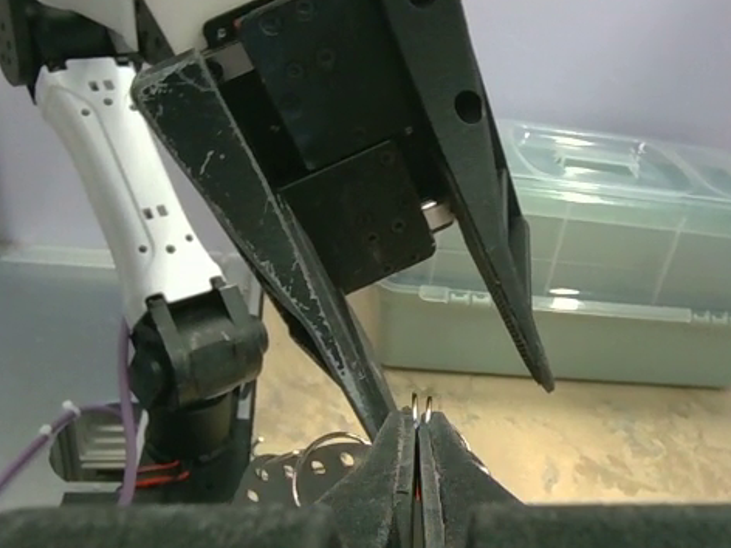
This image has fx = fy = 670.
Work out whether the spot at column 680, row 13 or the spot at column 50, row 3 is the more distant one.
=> spot at column 680, row 13
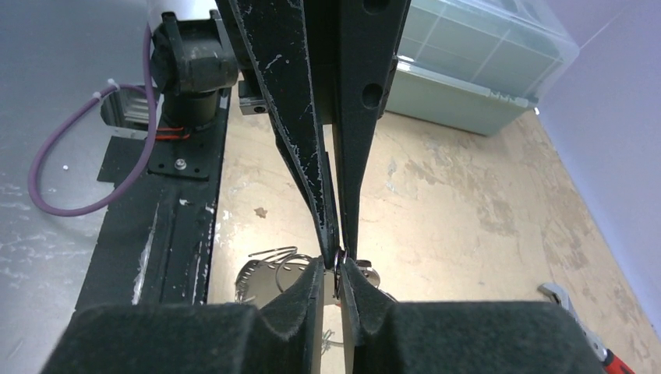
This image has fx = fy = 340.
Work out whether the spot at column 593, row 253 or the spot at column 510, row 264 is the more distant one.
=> spot at column 593, row 253
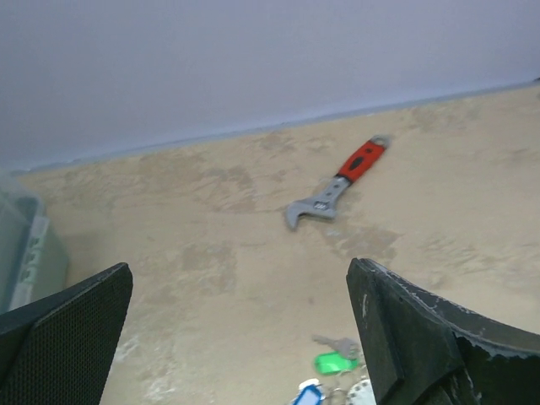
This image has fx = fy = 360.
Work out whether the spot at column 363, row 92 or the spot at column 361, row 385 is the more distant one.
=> spot at column 363, row 92
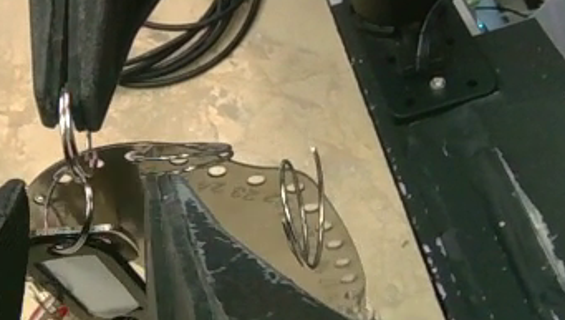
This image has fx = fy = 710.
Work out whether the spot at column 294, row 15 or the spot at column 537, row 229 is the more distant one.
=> spot at column 294, row 15
